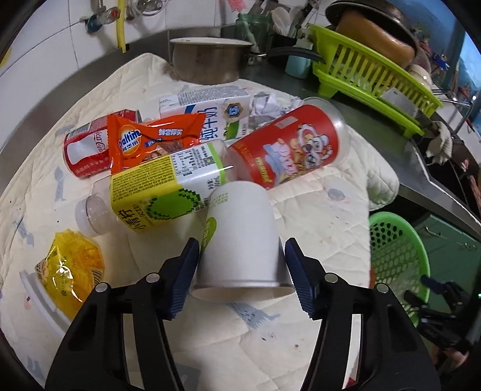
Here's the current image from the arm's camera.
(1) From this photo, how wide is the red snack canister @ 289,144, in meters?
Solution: It measures about 0.062 m.
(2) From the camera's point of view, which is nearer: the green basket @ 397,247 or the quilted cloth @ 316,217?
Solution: It looks like the quilted cloth is nearer.
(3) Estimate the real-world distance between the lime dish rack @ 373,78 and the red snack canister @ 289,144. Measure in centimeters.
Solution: Around 37.6 cm, point to point.
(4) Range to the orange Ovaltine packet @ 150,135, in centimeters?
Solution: The camera is 15.8 cm from the orange Ovaltine packet @ 150,135.
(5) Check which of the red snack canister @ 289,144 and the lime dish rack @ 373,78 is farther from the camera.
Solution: Looks like the lime dish rack.
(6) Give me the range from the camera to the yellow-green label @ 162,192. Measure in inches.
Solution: 5.3 in.
